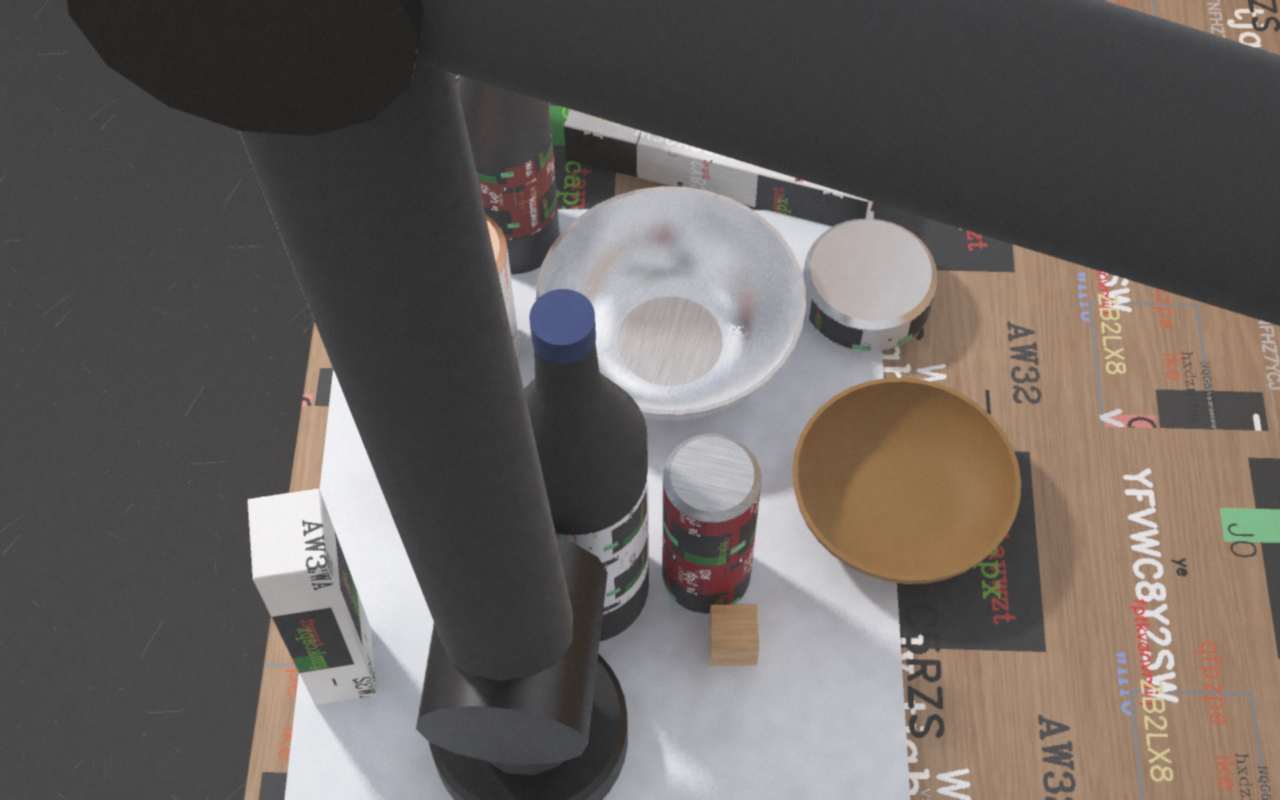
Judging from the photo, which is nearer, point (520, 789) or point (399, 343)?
point (399, 343)

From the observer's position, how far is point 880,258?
1.136 meters

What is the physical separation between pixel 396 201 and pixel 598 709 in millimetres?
528

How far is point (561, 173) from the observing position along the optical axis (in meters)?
1.217

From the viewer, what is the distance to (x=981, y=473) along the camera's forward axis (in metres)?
1.084

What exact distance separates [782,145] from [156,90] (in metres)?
0.159

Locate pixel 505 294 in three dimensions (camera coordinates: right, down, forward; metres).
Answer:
(-0.080, -0.063, 1.058)

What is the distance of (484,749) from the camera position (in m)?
0.895

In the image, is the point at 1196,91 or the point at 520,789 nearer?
the point at 1196,91

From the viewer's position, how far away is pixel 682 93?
43.1cm

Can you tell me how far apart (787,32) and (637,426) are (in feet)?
1.588

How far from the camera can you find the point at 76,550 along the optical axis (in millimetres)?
1885

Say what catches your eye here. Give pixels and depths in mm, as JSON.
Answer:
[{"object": "box", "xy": [312, 595], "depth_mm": 898}, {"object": "can", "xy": [869, 284], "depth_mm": 1126}]

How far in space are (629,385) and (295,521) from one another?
0.299 meters

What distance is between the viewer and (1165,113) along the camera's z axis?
1.388 ft

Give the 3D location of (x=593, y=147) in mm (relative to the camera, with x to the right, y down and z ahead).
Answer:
(-31, -170, 1197)

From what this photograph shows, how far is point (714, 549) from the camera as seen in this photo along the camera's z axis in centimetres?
97.1

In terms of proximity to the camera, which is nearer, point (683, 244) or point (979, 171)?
point (979, 171)
